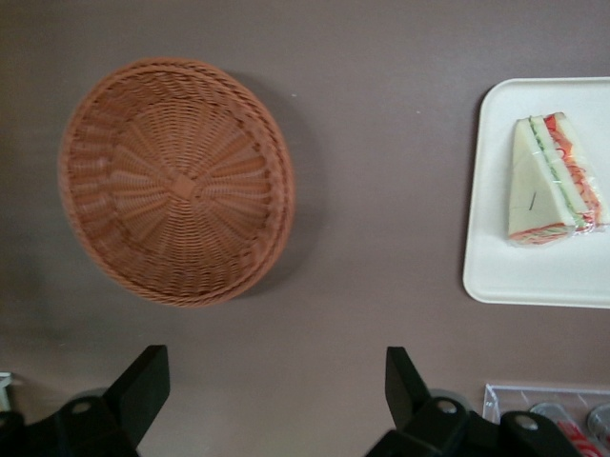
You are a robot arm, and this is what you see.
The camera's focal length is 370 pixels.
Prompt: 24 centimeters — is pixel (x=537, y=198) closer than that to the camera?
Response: No.

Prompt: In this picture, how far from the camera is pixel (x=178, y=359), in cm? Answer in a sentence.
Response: In this image, the depth of pixel (x=178, y=359) is roughly 55.2 centimeters.

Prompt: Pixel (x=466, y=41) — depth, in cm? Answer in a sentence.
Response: Pixel (x=466, y=41) is at a depth of 40.9 centimeters.

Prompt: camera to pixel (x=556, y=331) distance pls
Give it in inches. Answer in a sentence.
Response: Relative to the camera, pixel (x=556, y=331) sits at a depth of 18.6 inches.

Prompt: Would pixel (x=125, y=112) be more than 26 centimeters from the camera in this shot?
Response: Yes.

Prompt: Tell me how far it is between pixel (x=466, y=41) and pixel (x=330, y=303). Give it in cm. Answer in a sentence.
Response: The vector from pixel (x=466, y=41) to pixel (x=330, y=303) has a length of 35.4 centimeters.

